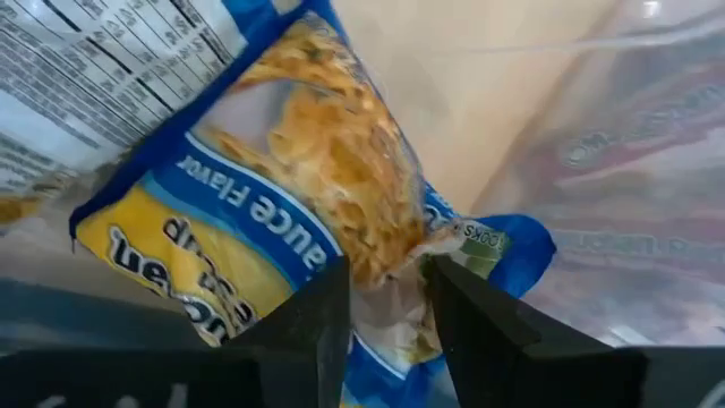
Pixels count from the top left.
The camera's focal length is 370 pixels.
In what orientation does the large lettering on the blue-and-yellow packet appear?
Upside down and tilted
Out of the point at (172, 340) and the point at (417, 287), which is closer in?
point at (417, 287)
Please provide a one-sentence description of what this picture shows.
The picture shows a dark two-fingered gripper positioned over a blue-and-yellow food packet on a pale surface, with other plastic packaging on either side.
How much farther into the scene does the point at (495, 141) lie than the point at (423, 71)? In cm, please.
3
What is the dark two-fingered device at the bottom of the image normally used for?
It is normally used for grasping and picking up objects.
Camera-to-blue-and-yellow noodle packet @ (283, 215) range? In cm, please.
10
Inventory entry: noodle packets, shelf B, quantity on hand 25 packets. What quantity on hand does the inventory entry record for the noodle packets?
25 packets
